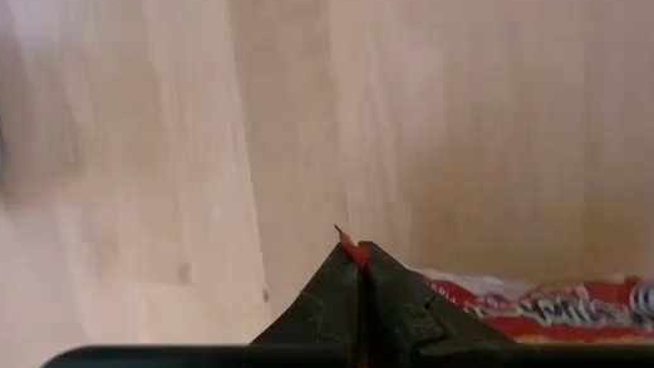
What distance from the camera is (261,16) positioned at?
179 mm

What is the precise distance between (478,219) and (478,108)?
44 mm

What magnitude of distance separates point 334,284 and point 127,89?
0.18m

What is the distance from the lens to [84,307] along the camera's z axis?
0.824 ft

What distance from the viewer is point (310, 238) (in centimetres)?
19.0

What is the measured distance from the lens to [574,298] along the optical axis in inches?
6.03

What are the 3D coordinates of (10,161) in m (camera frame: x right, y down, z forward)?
(-0.198, -0.014, 0.251)

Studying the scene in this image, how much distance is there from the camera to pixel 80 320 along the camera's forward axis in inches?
10.03

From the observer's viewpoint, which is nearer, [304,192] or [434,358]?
[434,358]

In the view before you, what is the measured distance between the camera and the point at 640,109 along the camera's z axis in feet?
0.46

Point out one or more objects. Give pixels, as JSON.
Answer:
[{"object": "packet", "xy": [561, 310]}]

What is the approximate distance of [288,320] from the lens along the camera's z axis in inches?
2.52

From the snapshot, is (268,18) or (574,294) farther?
(268,18)

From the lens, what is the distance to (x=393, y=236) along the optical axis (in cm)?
17.7

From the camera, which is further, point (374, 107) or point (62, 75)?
point (62, 75)

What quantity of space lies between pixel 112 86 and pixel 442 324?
8.40 inches

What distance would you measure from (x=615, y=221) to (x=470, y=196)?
52 mm

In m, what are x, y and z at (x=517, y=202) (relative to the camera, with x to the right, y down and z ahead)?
(0.074, 0.007, 0.158)
